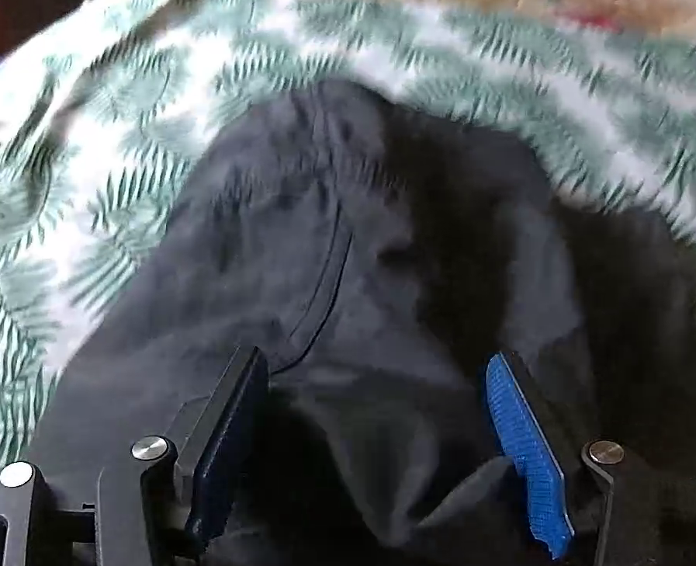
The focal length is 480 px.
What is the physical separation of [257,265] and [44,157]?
1.098 feet

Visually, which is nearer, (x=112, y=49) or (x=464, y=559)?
(x=464, y=559)

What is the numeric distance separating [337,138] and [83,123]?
35.3 cm

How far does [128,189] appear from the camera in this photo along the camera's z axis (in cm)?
35.4

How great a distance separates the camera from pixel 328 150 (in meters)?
0.217

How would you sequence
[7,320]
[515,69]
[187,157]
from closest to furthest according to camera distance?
[7,320] → [187,157] → [515,69]

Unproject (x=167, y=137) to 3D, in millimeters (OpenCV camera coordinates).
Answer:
(-166, -129, 399)

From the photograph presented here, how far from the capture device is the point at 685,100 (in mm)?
385

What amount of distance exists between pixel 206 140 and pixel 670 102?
18.19 inches

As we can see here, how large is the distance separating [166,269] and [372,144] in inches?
4.26

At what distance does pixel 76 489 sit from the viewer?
73 millimetres

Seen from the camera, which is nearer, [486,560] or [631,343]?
[486,560]

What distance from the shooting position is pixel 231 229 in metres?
0.210

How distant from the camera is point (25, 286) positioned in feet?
0.928

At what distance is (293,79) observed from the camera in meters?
0.446

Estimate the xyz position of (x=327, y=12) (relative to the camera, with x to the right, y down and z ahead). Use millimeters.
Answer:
(-30, -352, 553)

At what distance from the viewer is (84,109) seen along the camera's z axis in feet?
1.436

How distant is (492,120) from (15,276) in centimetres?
40.6

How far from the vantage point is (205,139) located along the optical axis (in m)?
0.392

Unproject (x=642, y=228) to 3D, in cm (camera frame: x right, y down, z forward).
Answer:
(18.8, -3.1, 26.3)

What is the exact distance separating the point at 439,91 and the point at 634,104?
0.203 m

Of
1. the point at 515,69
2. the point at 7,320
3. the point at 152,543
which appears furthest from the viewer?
the point at 515,69

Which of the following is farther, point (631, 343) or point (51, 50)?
point (51, 50)
